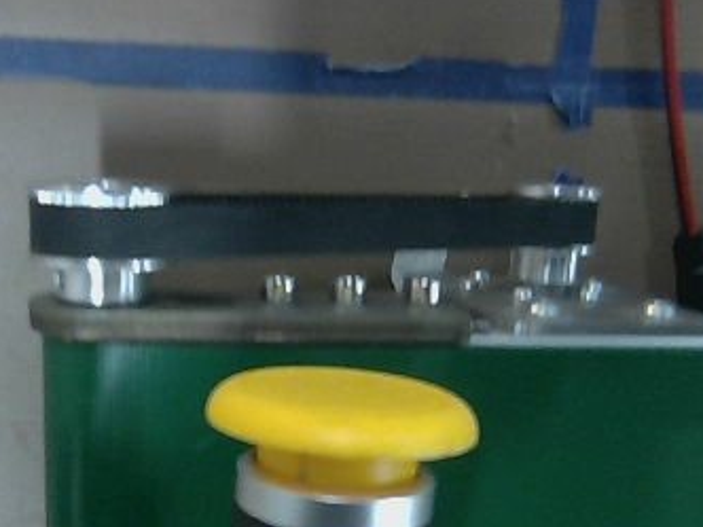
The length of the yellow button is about 4.0 cm.
